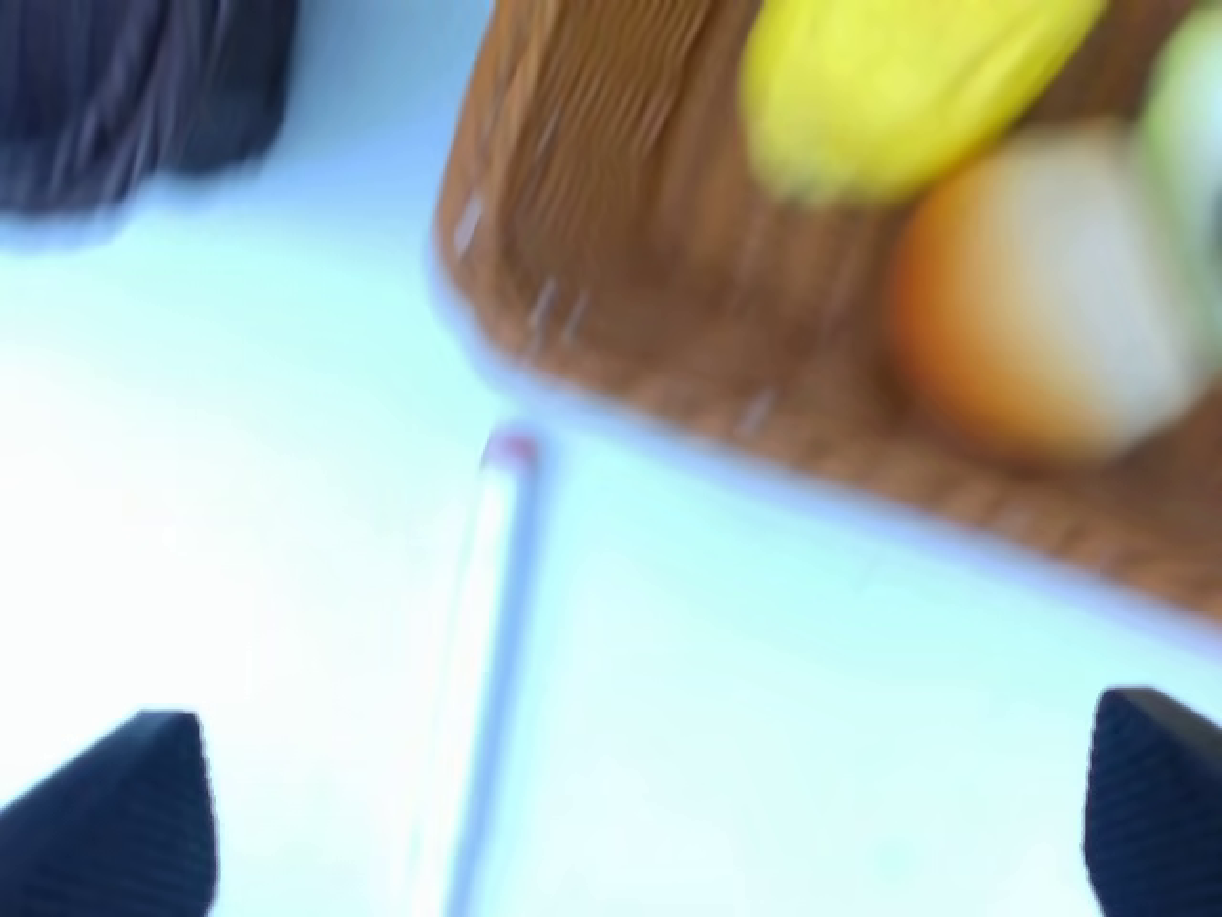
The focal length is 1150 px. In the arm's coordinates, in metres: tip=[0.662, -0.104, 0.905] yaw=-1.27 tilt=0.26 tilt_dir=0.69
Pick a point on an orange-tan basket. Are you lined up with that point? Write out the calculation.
Orange-tan basket: pixel (655, 224)
Where the gripper would land: (696, 465)
Error right in the picture ≈ -0.010 m
Error up in the picture ≈ 0.065 m
Picture right, in the arm's axes = (cos(yaw), sin(yaw)) = (cos(-1.27), sin(-1.27)) = (0.296, -0.955)
Picture up, in the arm's axes = (-sin(yaw), cos(yaw)) = (0.955, 0.296)
Move = error right × picture right + error up × picture up = -0.010 × (0.296, -0.955) + 0.065 × (0.955, 0.296) = (0.059, 0.029) m
New position = tip + move = (0.662, -0.104) + (0.059, 0.029) = (0.721, -0.075) m
Length of the move = √(0.059² + 0.029²) = 0.066 m
Lined up (within 0.02 m)? 0.066 ≥ 0.02, so no
